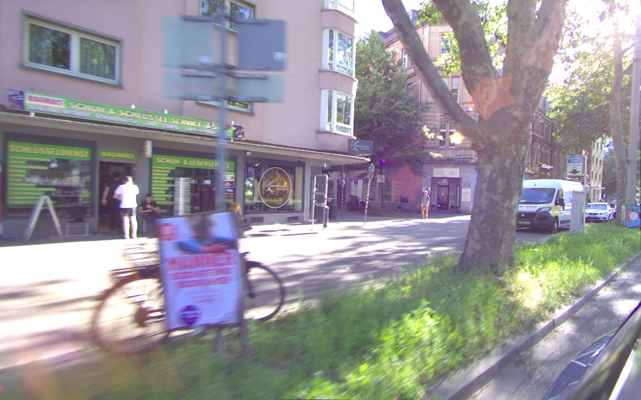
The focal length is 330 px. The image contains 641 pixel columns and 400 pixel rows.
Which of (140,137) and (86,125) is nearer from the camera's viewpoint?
(86,125)

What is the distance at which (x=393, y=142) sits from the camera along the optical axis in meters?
25.5

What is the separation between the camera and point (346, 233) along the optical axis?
1209 cm

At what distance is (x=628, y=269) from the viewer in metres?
7.07

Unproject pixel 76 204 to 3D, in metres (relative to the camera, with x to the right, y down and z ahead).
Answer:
(-6.93, 0.24, 9.56)

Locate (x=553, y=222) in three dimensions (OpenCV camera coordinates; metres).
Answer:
(10.07, 1.06, 14.09)

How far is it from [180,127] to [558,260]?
1082 cm

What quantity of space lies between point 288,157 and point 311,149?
134cm

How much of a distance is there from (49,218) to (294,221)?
8701mm

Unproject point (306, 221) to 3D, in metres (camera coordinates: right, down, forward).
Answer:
(-0.47, 1.13, 15.46)

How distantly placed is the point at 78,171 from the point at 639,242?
653 inches

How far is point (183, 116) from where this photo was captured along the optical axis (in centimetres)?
1101

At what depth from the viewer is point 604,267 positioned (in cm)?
665

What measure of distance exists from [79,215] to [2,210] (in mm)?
1663

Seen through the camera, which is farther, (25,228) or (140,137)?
(140,137)

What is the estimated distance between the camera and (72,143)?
9.62m

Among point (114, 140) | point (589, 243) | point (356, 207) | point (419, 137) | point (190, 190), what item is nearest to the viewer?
point (589, 243)

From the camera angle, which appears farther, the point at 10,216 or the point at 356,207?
the point at 356,207

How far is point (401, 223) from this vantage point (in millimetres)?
16804

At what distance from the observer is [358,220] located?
1835 centimetres

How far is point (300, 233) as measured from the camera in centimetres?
1168

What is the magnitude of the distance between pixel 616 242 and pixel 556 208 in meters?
6.73

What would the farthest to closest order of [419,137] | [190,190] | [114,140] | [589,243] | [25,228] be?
[419,137]
[190,190]
[114,140]
[25,228]
[589,243]
